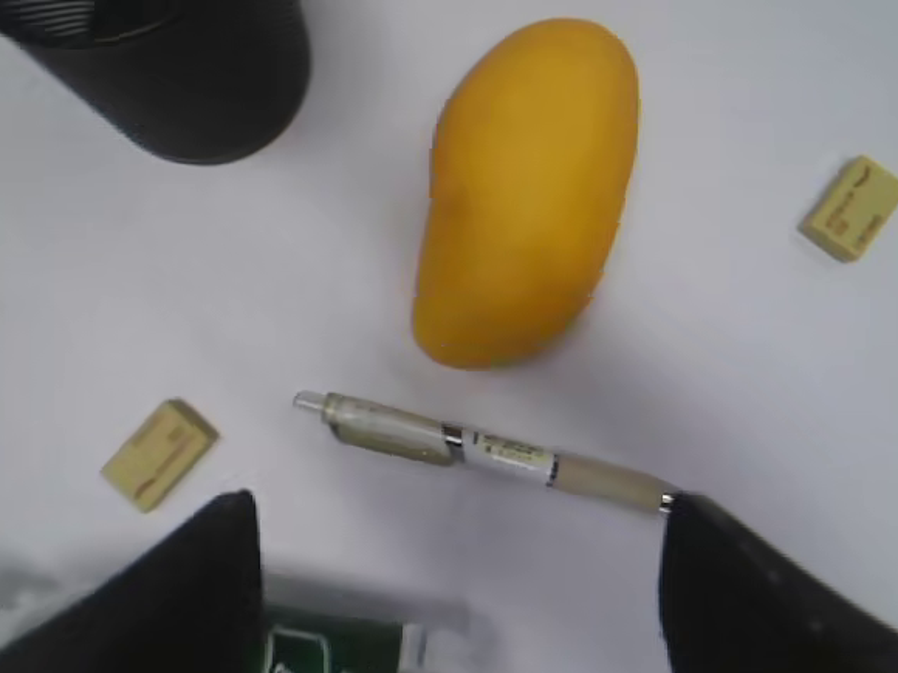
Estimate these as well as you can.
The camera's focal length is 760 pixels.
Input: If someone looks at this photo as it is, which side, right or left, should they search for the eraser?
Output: left
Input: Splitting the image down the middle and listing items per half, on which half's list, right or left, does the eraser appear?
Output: left
